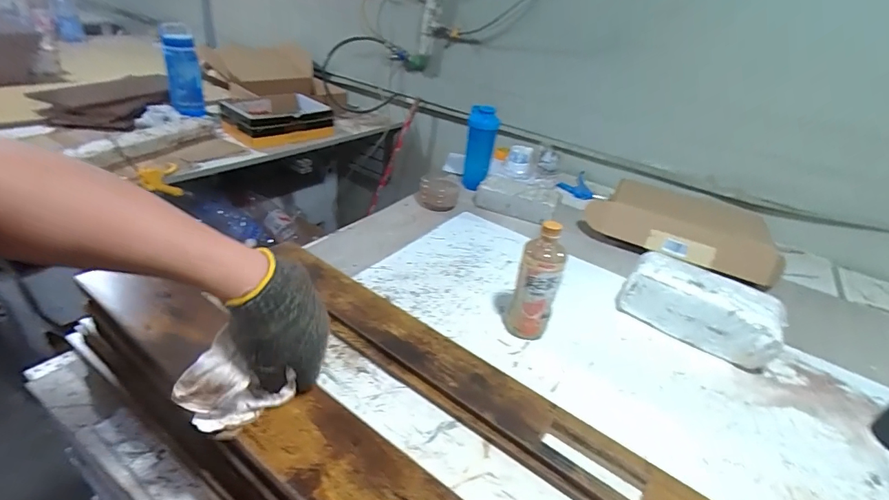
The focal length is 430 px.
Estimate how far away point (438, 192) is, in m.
1.07
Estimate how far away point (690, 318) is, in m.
0.71
